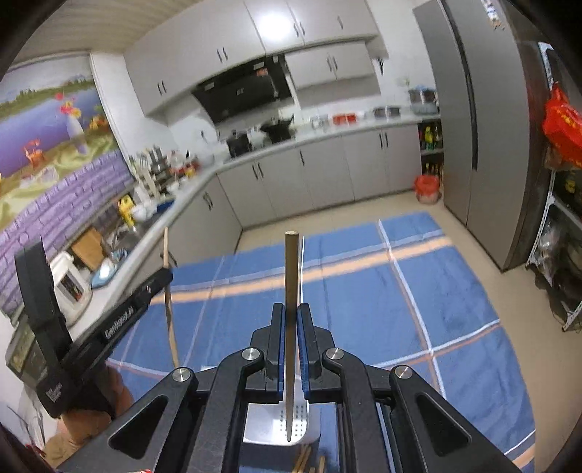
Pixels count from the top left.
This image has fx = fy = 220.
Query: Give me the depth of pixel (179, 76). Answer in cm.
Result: 146.1 cm
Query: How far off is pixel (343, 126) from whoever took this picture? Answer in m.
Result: 1.831 m
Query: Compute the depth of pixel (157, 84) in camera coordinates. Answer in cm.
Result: 147.9 cm
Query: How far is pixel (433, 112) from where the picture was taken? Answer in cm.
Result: 152.6 cm
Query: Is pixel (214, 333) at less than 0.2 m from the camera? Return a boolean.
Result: False
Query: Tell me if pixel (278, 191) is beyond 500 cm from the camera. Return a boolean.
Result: False
